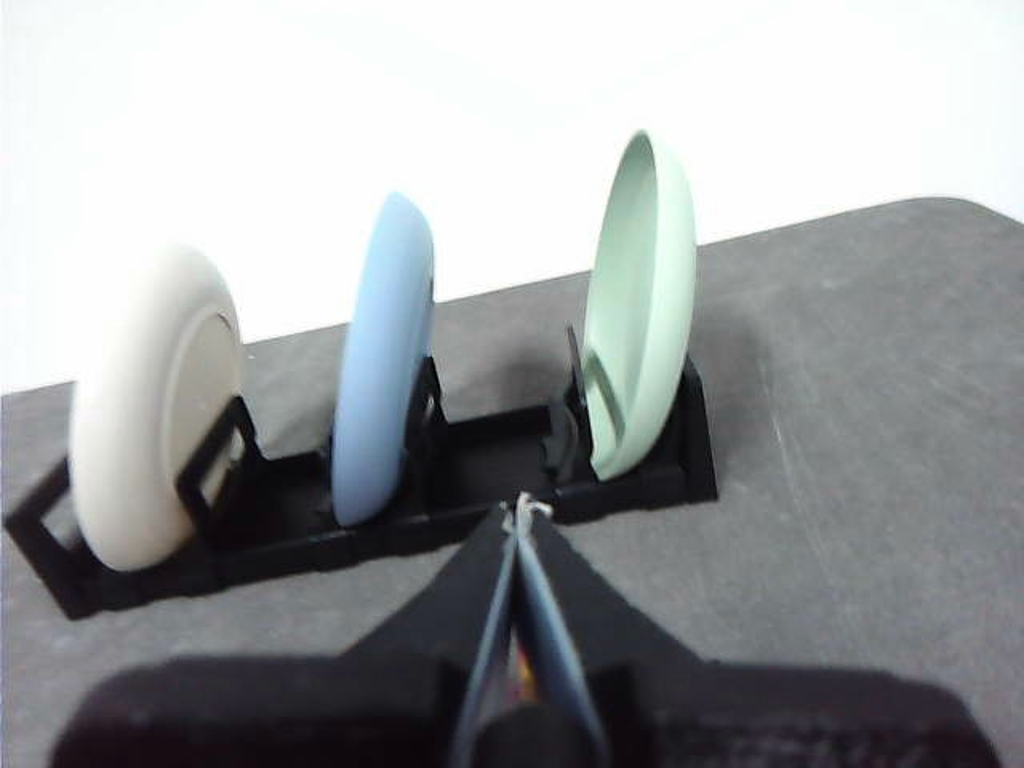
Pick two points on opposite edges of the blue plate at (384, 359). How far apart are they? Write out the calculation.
True size ≈ 18.3 cm
Edges: (345, 527), (420, 209)
Size in the image = √((420 - 345)² + (527 - 209)²) = 327 px
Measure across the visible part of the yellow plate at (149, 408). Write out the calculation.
True size ≈ 17.8 cm
Edges: (99, 559), (202, 255)
Size in the image = √((202 - 99)² + (559 - 255)²) = 321 px
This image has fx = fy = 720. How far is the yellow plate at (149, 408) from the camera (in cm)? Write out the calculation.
Distance = focal length · true size / size in the image = 720 · 17.8 / 321 = 39.9 cm
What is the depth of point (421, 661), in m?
0.058
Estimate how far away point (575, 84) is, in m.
0.699
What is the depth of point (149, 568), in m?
0.433
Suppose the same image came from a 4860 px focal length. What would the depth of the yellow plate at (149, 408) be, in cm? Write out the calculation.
Distance = focal length · true size / size in the image = 4860 · 17.8 / 321 = 269.5 cm
